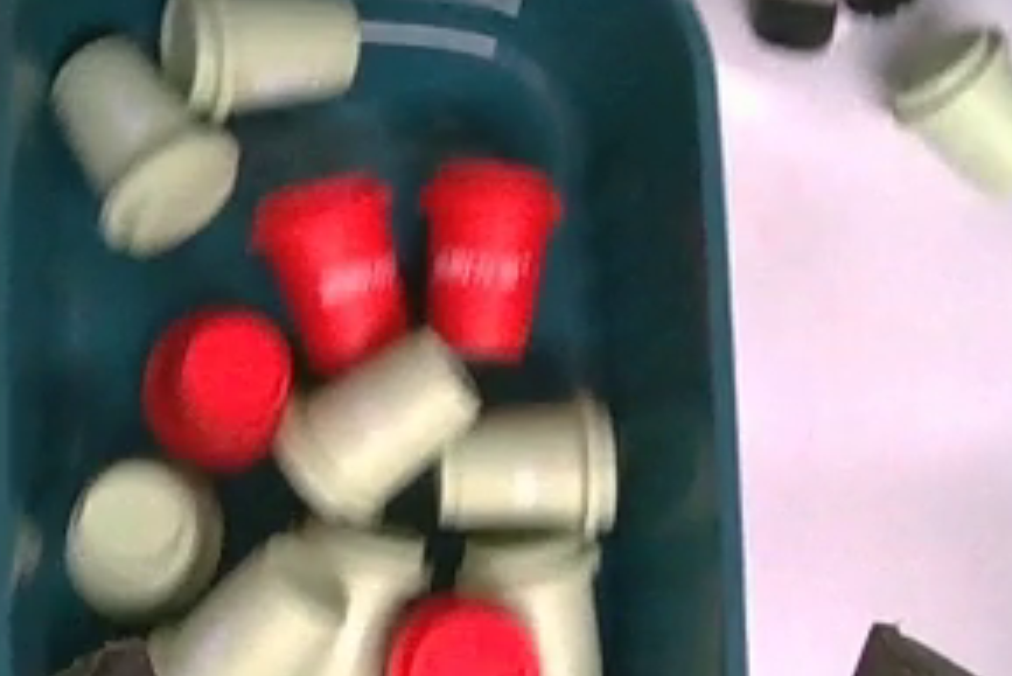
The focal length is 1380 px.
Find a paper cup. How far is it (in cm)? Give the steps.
Position in the image: (159, 169)
Endpoints: (57, 76), (206, 225)
Apparent size = √((206 - 57)² + (225 - 76)²) = 211 px
Real size ≈ 4.8 cm
Distance = focal length · real size / apparent size = 1380 · 4.8 / 211 = 31.4 cm
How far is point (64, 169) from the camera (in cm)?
34.1
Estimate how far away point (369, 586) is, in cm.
31.6
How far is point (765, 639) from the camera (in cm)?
38.0
